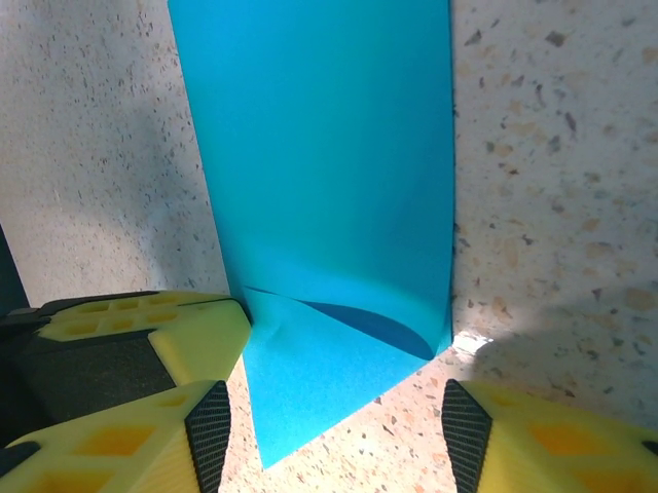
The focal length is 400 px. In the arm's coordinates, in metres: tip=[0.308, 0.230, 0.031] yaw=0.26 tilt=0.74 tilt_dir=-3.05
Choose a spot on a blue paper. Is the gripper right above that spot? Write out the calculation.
Blue paper: at (321, 98)
Spot straight below the gripper: (393, 356)
Offset right in the picture: about -0.023 m
Offset up in the picture: about 0.065 m
Picture right, in the arm's axes = (cos(yaw), sin(yaw)) = (cos(0.26), sin(0.26)) = (0.966, 0.257)
Picture up, in the arm's axes = (-sin(yaw), cos(yaw)) = (-0.257, 0.966)
Move = offset right * picture right + offset up * picture up = -0.023 * (0.966, 0.257) + 0.065 * (-0.257, 0.966) = (-0.039, 0.057) m
Goal = tip + move = (0.308, 0.230) + (-0.039, 0.057) = (0.269, 0.287) m
Length of the move = sqrt((-0.039)^2 + 0.057^2) = 0.069 m
Lined up (within 0.02 m)? 0.069 >= 0.02, so no
